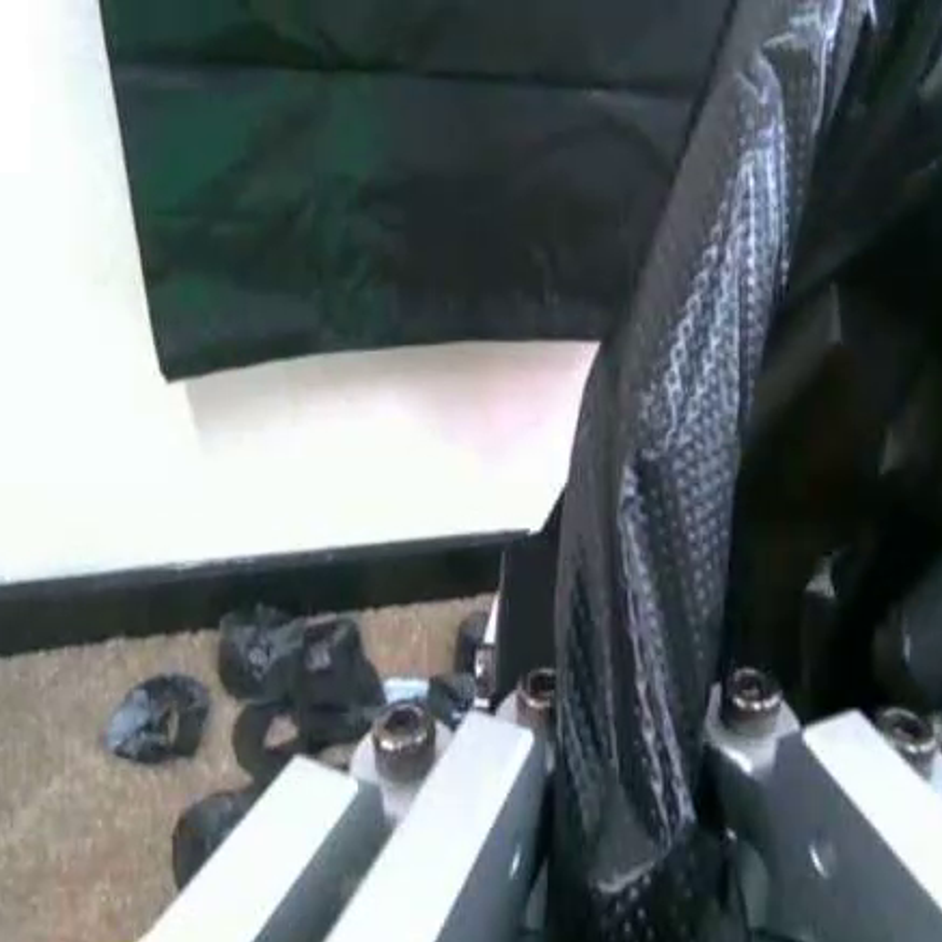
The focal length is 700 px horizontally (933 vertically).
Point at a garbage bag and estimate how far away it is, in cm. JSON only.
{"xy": [156, 723], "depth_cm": 48.6}
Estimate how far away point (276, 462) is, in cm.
47.2
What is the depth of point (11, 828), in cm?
42.9
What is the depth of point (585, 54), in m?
0.356
